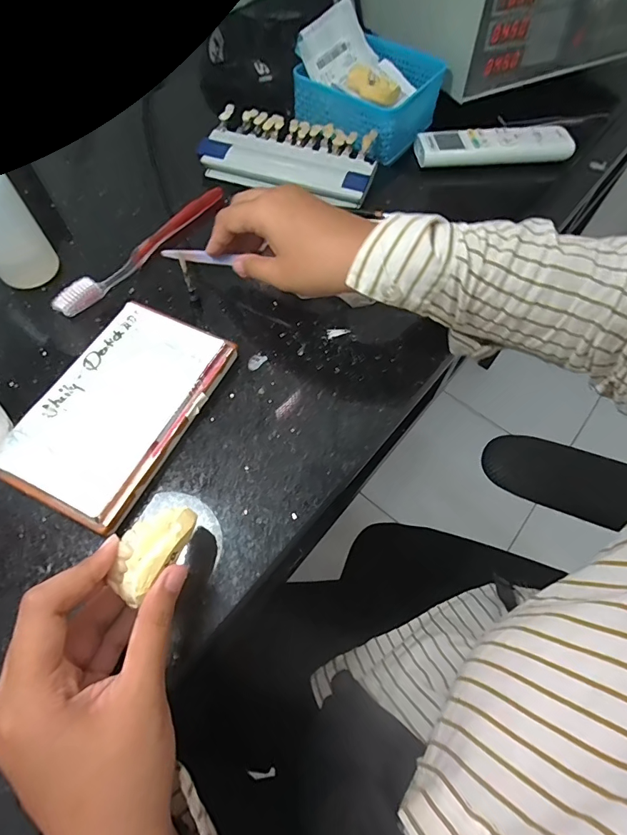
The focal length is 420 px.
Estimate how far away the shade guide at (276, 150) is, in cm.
42.6
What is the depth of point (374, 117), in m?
0.447
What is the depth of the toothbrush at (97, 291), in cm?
37.1
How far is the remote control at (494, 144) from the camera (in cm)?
47.8
